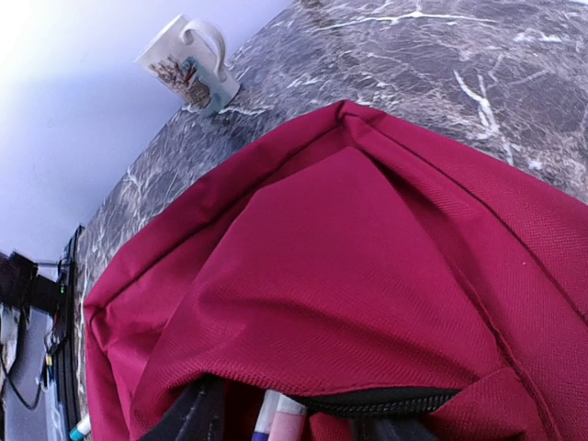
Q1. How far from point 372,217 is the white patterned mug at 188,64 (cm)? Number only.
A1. 34.8

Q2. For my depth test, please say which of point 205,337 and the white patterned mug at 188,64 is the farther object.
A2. white patterned mug at 188,64

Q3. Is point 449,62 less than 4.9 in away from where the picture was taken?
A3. Nope

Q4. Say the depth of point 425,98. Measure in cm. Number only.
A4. 21.8

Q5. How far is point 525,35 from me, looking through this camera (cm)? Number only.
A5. 18.4

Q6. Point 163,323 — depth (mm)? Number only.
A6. 212

